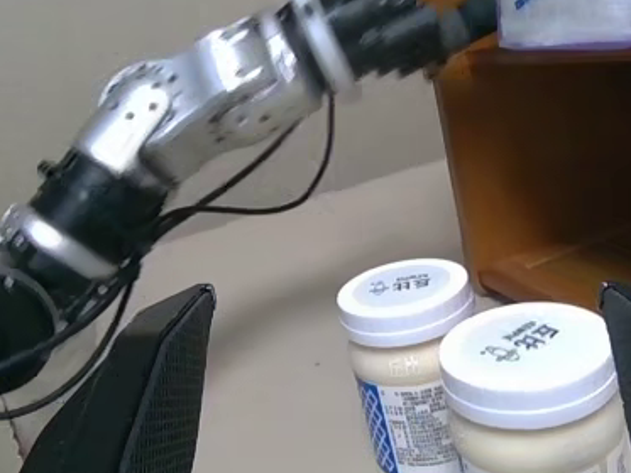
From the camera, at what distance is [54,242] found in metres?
0.335

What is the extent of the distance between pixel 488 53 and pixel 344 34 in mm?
102

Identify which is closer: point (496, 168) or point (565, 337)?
point (565, 337)

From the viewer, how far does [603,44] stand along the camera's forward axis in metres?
0.283

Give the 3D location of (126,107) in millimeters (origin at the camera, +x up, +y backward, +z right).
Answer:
(64, -339, -94)

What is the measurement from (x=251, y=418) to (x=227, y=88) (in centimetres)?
18.2

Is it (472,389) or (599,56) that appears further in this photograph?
(599,56)

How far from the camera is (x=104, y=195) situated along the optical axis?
13.36 inches

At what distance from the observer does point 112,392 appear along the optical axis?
0.078 meters

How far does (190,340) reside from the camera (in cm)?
9.6

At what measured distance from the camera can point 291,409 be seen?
1.233ft

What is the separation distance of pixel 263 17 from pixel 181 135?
0.072 metres

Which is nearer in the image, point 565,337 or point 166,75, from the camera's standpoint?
point 565,337

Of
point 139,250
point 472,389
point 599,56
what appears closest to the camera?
point 472,389

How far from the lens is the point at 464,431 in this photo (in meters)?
0.211

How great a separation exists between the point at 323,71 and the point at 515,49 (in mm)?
96

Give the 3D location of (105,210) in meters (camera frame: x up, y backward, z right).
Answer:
(0.013, -0.342, -0.105)

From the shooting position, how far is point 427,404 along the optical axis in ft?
0.875

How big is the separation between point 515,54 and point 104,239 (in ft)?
0.772

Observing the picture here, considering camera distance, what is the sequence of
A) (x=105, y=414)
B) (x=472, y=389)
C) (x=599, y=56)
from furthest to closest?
(x=599, y=56) > (x=472, y=389) > (x=105, y=414)

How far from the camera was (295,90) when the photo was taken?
336mm

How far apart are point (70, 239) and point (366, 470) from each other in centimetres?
18.6

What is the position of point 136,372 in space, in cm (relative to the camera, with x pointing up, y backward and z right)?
(-1.7, -8.1, -2.2)
